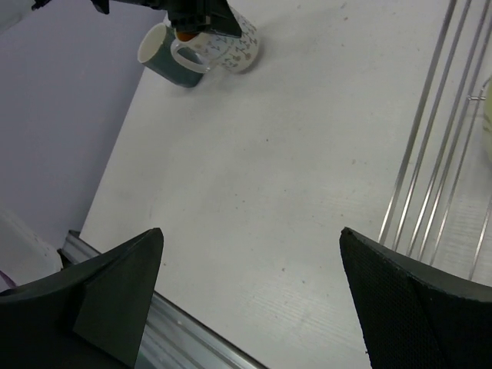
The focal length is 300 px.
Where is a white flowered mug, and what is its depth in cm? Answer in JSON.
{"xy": [234, 54], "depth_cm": 49.3}
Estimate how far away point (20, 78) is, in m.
0.65
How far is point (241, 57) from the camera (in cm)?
50.1
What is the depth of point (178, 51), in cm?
53.0
